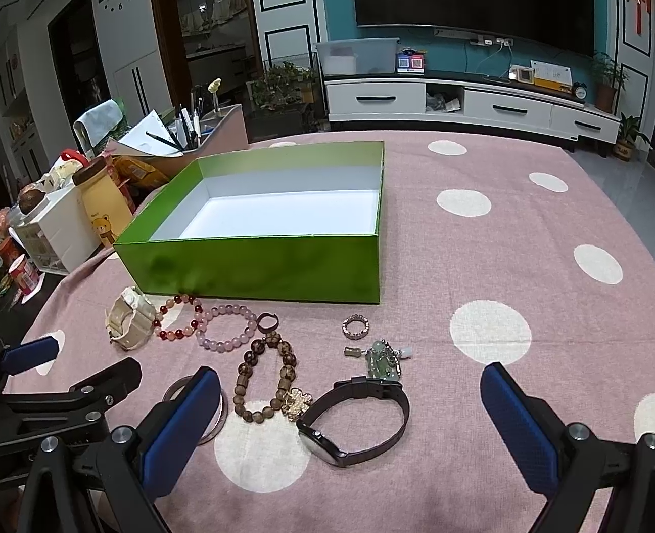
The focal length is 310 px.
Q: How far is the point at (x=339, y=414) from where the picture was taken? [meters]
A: 0.201 metres from the camera.
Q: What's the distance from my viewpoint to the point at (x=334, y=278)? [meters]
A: I'd estimate 0.257 metres.
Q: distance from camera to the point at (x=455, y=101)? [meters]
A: The point at (x=455, y=101) sits about 1.655 metres away.
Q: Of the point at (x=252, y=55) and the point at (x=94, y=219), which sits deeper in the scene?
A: Farther: the point at (x=252, y=55)
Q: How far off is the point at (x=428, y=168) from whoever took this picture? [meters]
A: The point at (x=428, y=168) sits about 0.460 metres away.
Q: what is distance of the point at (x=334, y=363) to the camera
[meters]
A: Depth: 0.234 metres.
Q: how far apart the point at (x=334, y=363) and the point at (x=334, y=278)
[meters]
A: They're about 0.069 metres apart.
